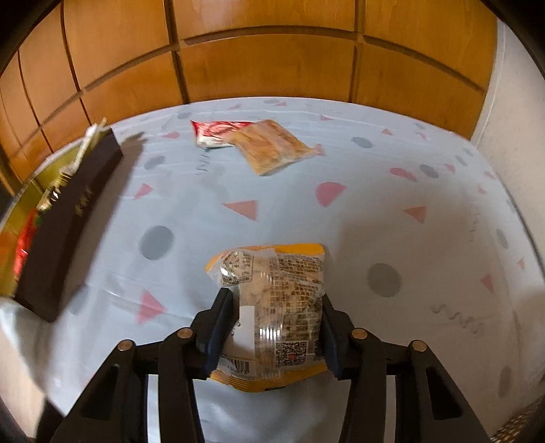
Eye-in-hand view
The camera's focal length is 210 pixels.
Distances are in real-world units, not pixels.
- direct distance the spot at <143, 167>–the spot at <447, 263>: 14.1 inches
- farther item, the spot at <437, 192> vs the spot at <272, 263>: the spot at <437, 192>
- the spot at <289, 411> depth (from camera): 3.5 inches
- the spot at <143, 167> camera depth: 9.0 inches
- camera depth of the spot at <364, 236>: 6.2 inches
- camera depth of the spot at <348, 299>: 5.1 inches
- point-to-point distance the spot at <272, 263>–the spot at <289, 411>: 3.4 inches
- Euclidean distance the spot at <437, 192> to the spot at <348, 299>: 7.5 inches
